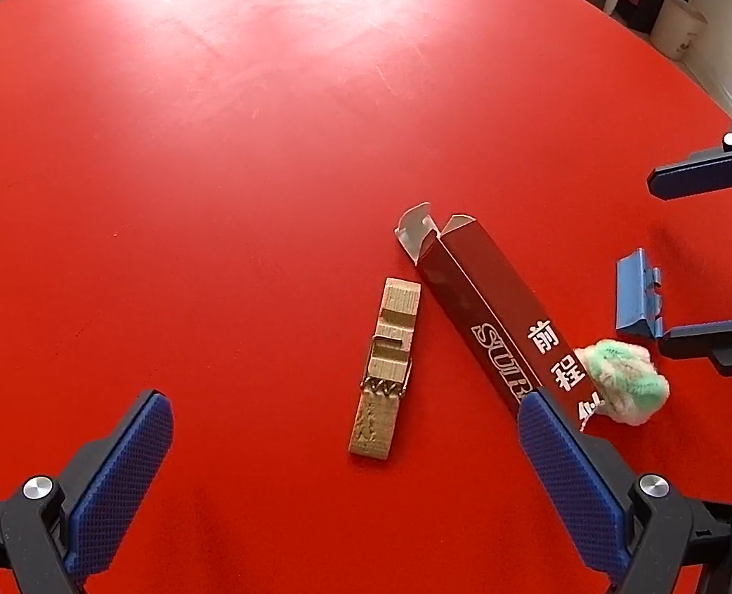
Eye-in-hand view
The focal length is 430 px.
camera depth of the point at (475, 524) ... 11.5 cm
more remote of the point at (291, 187) and the point at (169, 317) ... The point at (291, 187)
range the point at (334, 201) to the point at (316, 223) ... 1.2 cm
depth difference (the point at (334, 201) farther than the point at (111, 475)) ... 8.6 cm
the point at (316, 223) distance to camera ... 15.6 cm
distance between the point at (169, 317) and the point at (291, 187) ... 6.8 cm
the point at (346, 276) distance to camera ... 14.7 cm
